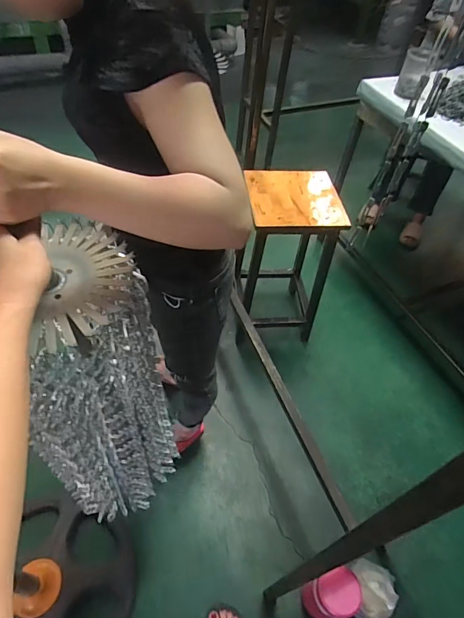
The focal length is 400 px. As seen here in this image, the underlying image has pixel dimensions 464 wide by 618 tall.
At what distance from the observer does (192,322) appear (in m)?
0.860

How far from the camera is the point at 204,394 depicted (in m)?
1.113

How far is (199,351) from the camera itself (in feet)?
3.088

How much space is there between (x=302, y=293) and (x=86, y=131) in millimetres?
1326

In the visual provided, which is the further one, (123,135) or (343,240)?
(343,240)

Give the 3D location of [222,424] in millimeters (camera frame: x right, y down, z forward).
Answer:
(-34, 428, 1482)

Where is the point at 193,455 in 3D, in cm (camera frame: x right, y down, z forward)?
(-13.3, 50.9, 139.0)

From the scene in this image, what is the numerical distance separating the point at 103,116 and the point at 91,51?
75 mm

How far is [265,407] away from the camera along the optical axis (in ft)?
4.988

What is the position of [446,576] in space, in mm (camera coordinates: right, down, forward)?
(686, 856, 1277)

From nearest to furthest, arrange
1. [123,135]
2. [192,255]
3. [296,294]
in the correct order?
1. [123,135]
2. [192,255]
3. [296,294]

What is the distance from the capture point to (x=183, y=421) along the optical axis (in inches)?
51.30

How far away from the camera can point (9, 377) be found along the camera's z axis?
0.323 metres

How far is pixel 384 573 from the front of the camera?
1.015 m

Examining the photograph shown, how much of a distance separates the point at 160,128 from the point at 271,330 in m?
1.467

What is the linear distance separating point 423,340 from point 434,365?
0.109 metres

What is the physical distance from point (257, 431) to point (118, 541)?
0.567 metres

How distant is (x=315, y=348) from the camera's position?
1.819 metres

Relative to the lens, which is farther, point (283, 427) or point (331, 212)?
point (283, 427)

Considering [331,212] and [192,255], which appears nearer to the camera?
[192,255]

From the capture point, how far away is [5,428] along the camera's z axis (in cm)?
30.5

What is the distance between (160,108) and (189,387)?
2.497 feet

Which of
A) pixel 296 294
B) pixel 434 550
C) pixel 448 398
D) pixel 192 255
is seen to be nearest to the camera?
pixel 192 255
